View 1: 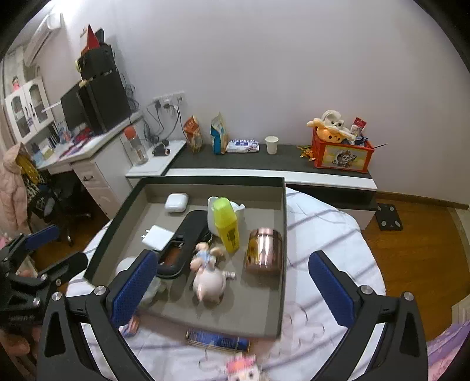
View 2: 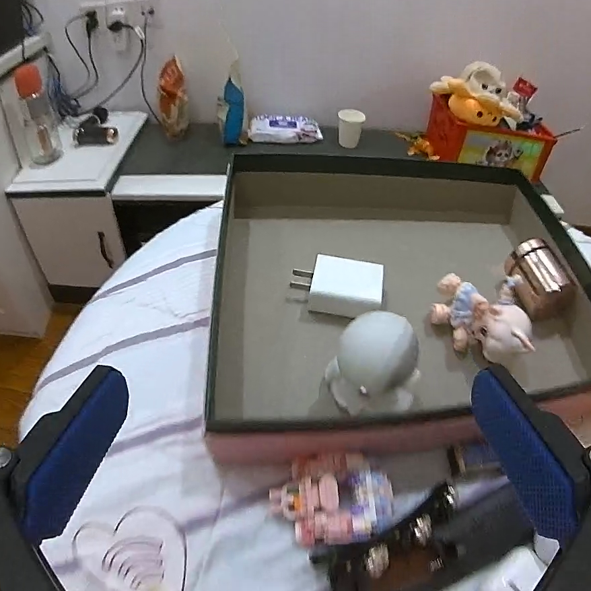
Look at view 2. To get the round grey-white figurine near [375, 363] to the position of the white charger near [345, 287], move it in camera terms 0.5 cm to the left, 3.0 cm up and 8.6 cm forward.
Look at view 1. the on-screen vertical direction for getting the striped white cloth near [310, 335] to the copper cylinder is up
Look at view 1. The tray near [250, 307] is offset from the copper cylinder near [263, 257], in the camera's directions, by 1.4 cm to the left, 7.0 cm down and 0.4 cm back.
